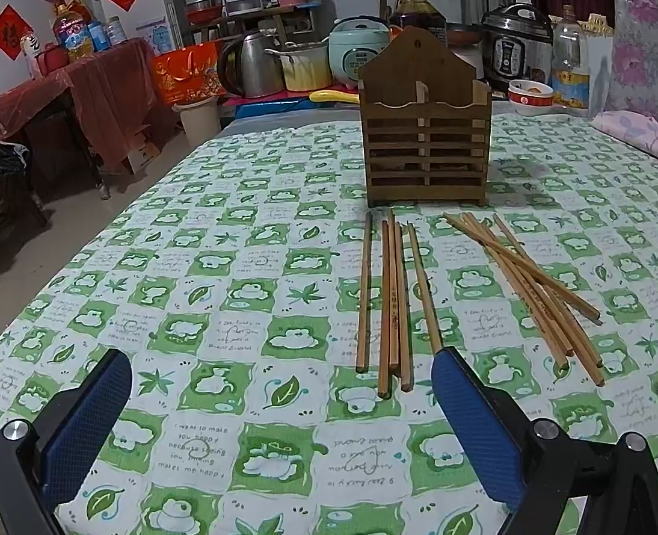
**Question:** Please tell me the depth of the printed cloth tablecloth at pixel <221, 320> as seen from the camera.
**Answer:** about 11 in

**Question:** What distance separates the point at <292, 74> from the camera?
**Answer:** about 42 in

**Question:** Order the point at <274, 24> and the point at <186, 207> by distance to the camera: which is closest?
**Answer:** the point at <186, 207>

**Question:** Estimate depth: the point at <532, 385>.
**Answer:** about 8 in

**Question:** Can you measure the point at <532, 385> to the printed cloth tablecloth at pixel <221, 320>?
**Answer:** about 9 in

